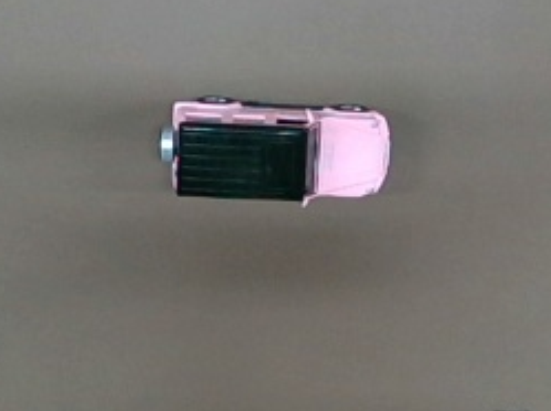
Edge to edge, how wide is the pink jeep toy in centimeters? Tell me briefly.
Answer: The pink jeep toy: about 5.3 cm.
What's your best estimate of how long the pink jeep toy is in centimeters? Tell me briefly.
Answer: I'd guess 13.0 cm.
